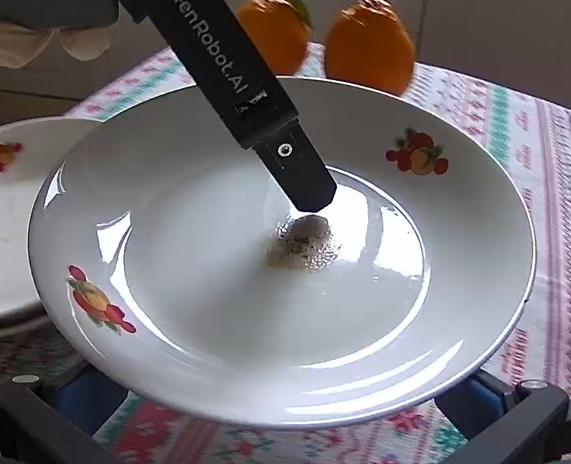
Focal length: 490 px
The spot at pixel 347,364 lies at roughly 5 inches from the camera.
From the camera's viewpoint, the closer of the spot at pixel 378,74 and the spot at pixel 105,0 is the spot at pixel 105,0.
Taking depth into account, the spot at pixel 58,214 and the spot at pixel 347,364 are 4 inches apart.
The spot at pixel 378,74 and the spot at pixel 105,0 are 11 inches apart.
Relative to the camera, the spot at pixel 469,177 sits at a depth of 7 inches.
The nearer to the camera, of the spot at pixel 258,203 and the spot at pixel 354,41, is the spot at pixel 258,203.
